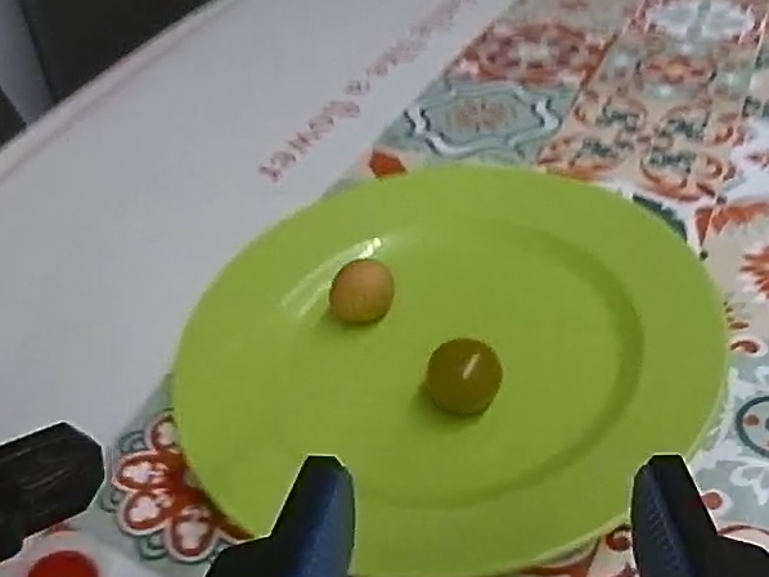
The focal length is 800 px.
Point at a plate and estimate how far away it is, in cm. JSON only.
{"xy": [598, 312], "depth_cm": 32.9}
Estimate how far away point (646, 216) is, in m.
0.352
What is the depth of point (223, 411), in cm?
29.1
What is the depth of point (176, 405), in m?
0.288
